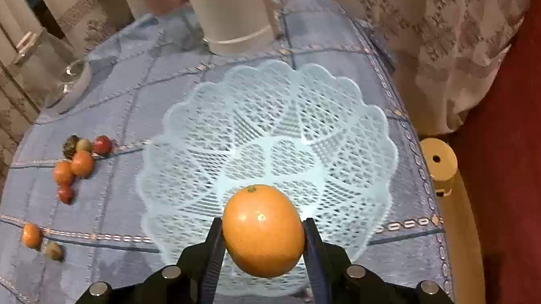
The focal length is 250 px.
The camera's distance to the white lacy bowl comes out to 25.5 cm.
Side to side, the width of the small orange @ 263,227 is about 3.4 cm.
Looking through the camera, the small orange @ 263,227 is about 9.9 cm away.
